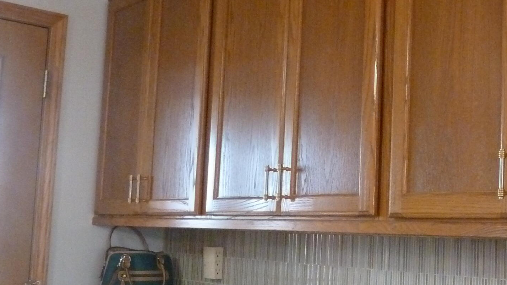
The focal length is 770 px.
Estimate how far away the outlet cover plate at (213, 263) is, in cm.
294.3
